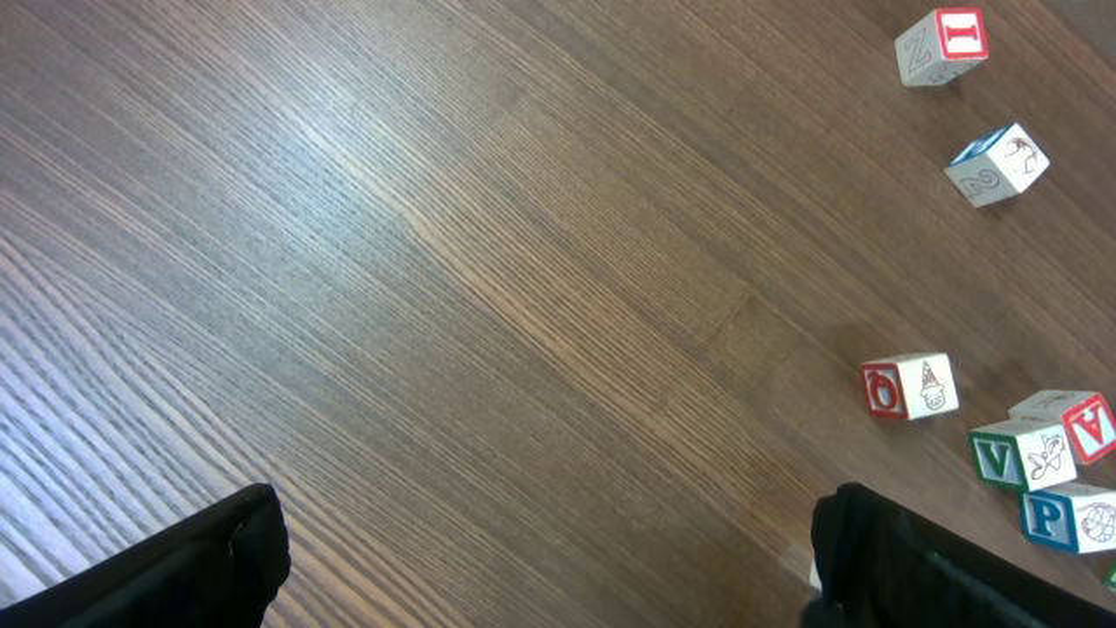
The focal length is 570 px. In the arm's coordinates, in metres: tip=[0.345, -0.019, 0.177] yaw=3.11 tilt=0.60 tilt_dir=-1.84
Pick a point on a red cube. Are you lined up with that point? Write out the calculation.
Red cube: pixel (909, 386)
Where the gripper would land if lowered straight down: (496, 430)
Gap right in the picture: about 0.205 m
Gap up in the picture: about 0.023 m
Picture right, in the arm's axes = (cos(yaw), sin(yaw)) = (cos(3.11), sin(3.11)) = (-1.000, 0.032)
Picture up, in the arm's axes = (-sin(yaw), cos(yaw)) = (-0.032, -1.000)
Move = gap right * picture right + gap up * picture up = 0.205 * (-1.000, 0.032) + 0.023 * (-0.032, -1.000) = (-0.206, -0.016) m
Target = tip + move = (0.345, -0.019) + (-0.206, -0.016) = (0.139, -0.035) m
Distance to move = sqrt((-0.206)^2 + (-0.016)^2) = 0.207 m
Lined up (within 0.02 m)? 0.207 >= 0.02, so no
